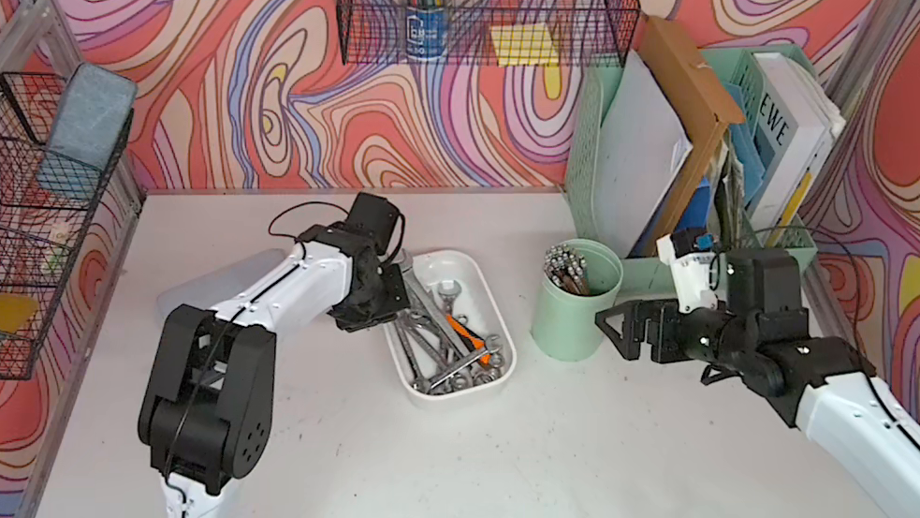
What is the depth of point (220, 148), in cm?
119.3
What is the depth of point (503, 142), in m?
1.195
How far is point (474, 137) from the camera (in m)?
1.187
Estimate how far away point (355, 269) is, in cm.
73.6
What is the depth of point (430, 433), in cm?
93.8
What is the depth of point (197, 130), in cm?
116.8
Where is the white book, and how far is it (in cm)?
(812, 122), 94.6 cm
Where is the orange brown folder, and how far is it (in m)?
(706, 107), 0.855 m
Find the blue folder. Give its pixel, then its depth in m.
(694, 217), 0.971 m
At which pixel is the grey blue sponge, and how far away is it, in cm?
(90, 128), 82.7 cm
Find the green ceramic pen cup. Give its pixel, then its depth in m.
(579, 278), 0.896 m
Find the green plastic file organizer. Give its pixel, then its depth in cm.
(714, 146), 94.3 cm
